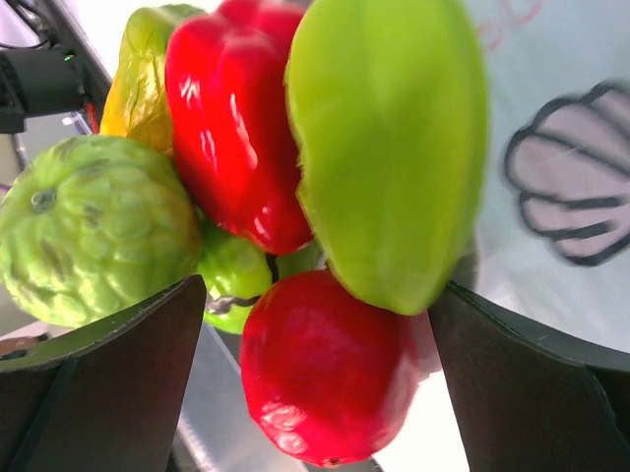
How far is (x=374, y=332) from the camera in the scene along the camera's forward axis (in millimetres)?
128

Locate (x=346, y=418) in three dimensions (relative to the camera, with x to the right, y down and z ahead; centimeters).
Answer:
(0.8, 5.7, 12.2)

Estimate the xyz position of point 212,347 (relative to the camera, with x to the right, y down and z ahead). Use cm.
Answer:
(-12.6, 12.8, 45.2)

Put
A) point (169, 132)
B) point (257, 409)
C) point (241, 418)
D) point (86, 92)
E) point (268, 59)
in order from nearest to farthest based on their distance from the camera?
point (268, 59) < point (257, 409) < point (169, 132) < point (86, 92) < point (241, 418)

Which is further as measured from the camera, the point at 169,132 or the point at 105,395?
the point at 169,132

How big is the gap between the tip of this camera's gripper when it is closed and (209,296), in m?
0.062

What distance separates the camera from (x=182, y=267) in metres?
0.145

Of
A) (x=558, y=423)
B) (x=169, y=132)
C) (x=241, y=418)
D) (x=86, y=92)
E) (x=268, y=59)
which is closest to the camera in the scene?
(x=558, y=423)

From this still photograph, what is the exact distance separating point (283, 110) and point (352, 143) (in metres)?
0.031

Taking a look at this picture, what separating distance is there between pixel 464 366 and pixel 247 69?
10.7 centimetres

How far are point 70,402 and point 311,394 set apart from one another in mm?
71

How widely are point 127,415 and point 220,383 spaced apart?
0.420 m

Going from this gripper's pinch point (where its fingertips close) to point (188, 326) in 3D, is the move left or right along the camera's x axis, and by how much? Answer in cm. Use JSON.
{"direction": "left", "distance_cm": 4.4}

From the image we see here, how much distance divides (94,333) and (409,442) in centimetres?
23.8

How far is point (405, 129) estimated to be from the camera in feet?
0.297

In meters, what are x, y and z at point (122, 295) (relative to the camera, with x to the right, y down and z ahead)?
(-0.067, 0.019, 0.130)

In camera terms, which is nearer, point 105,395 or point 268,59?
point 105,395

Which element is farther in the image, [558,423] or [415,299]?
[415,299]

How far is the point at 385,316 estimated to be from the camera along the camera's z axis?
13.2 cm

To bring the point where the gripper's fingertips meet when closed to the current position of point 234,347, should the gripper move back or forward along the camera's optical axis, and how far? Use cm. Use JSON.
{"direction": "forward", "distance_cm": 25.3}

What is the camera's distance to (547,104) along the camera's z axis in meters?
0.134

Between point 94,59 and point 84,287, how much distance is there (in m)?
0.358

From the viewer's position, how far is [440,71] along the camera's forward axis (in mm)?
85

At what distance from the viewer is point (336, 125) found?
94mm

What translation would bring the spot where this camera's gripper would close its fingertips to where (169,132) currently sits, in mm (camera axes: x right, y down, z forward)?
(-65, -64, 20)

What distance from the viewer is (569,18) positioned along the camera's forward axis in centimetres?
12.3

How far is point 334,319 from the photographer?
0.128m
